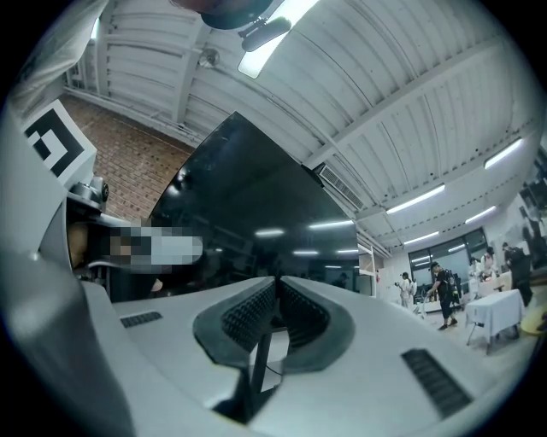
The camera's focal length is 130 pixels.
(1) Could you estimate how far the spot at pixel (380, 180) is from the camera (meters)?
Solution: Around 1.92 meters.
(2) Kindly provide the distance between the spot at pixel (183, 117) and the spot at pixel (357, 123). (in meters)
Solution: Around 2.49 meters.
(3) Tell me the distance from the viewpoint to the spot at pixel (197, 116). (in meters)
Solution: Around 1.50 meters.
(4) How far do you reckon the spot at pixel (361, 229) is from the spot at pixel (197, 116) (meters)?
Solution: Around 4.00 meters.
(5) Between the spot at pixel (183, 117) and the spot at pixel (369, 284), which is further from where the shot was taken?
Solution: The spot at pixel (369, 284).
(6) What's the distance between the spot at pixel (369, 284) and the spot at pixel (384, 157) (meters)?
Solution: Around 2.32 meters.
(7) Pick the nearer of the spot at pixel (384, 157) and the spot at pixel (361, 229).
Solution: The spot at pixel (384, 157).
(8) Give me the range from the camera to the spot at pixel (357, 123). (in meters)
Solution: Around 1.17 meters.
